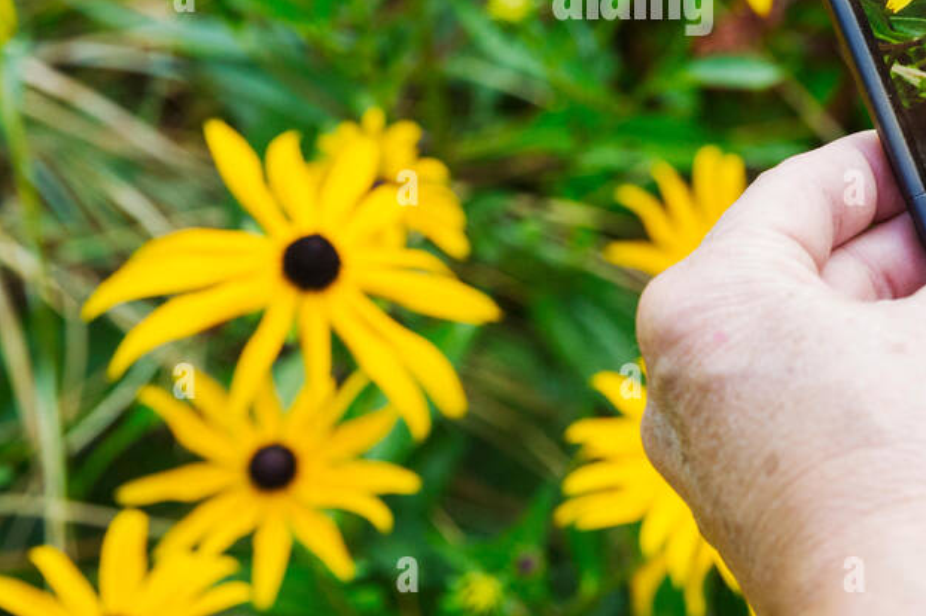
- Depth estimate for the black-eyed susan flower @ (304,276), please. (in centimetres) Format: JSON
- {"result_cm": 41.8}
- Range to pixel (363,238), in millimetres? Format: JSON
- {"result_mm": 426}
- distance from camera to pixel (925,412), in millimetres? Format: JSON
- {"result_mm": 359}
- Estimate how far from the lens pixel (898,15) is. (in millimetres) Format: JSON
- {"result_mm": 416}
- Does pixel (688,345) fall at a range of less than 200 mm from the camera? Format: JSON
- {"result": false}
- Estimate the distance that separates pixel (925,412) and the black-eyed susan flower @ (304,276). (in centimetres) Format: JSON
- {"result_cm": 13.0}
